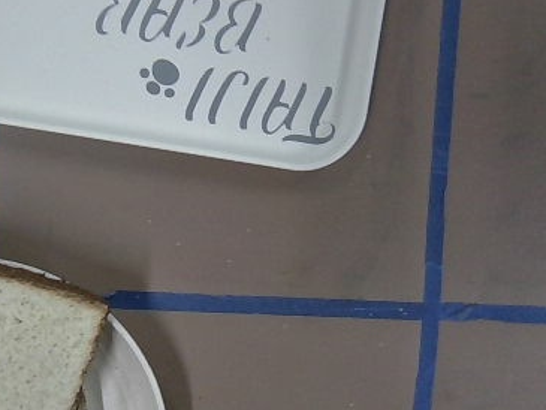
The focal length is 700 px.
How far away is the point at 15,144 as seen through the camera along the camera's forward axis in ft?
1.144

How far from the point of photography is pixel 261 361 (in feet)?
1.221

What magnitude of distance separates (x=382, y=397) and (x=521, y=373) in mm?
80

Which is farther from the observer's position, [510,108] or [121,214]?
[510,108]

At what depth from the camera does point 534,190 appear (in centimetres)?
40.0

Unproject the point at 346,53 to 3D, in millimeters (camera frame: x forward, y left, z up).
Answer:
(378, -38, 80)

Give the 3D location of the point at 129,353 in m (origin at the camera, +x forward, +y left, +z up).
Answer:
(0.339, 0.071, -0.074)

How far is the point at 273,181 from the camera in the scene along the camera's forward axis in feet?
1.224

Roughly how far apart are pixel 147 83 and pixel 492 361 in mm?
242

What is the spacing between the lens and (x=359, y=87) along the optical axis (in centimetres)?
37.5

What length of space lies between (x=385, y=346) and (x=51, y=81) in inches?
8.90

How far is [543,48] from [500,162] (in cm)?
6.6

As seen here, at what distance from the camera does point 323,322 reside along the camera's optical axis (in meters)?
0.378

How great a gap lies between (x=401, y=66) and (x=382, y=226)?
0.086 m

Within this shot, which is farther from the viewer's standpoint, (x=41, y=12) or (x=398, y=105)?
(x=398, y=105)

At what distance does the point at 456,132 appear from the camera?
1.285ft

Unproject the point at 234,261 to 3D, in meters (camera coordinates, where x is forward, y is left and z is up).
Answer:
(0.369, 0.021, -0.030)

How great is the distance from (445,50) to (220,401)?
224mm

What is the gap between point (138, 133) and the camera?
35.8 cm

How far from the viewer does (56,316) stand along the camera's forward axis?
0.311m
